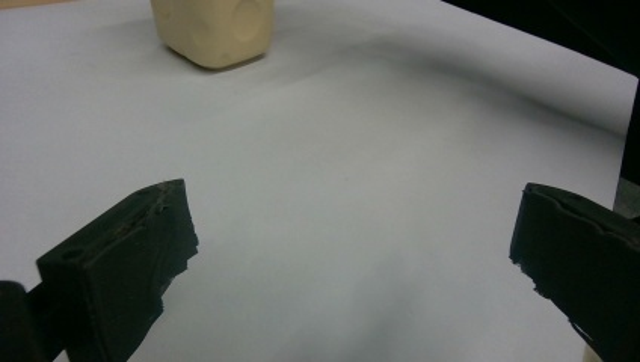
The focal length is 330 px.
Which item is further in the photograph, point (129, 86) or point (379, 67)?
point (379, 67)

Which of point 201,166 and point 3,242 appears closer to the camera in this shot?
point 3,242

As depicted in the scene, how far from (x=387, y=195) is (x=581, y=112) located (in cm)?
28.0

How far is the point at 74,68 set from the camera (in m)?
0.255

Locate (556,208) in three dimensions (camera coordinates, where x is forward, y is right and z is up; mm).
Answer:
(73, 53, -6)

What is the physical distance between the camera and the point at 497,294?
174mm

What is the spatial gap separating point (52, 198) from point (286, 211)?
0.404ft

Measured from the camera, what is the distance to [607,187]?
257 millimetres

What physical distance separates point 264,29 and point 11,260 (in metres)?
0.241

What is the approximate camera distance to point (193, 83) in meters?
0.266

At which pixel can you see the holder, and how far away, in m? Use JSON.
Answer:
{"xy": [213, 29], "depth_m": 0.253}

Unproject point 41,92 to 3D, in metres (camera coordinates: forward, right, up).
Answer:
(0.228, -0.196, 0.062)

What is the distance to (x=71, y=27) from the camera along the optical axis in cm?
29.8

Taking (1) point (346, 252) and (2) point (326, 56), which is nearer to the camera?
(1) point (346, 252)

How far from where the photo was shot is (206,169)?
0.203 metres

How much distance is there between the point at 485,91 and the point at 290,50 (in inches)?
8.15

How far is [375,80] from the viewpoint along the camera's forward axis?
0.318 metres

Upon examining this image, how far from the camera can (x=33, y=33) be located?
281 mm
